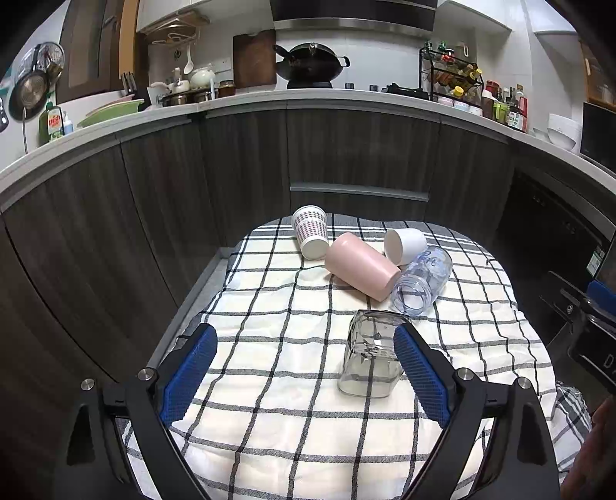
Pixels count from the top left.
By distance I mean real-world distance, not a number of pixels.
As the crow flies, the spot at pixel (300, 369) to the spot at pixel (187, 193) is 84.7 centimeters.
Comparing the spot at pixel (362, 363) with the spot at pixel (503, 256), the nearer to the camera is the spot at pixel (362, 363).
From the lens, the spot at pixel (187, 193) is about 84.3 centimeters away.
The distance between the lens and the spot at pixel (285, 182) is 95.1 centimeters.
The depth of the spot at pixel (218, 439) is 18.6 centimeters.
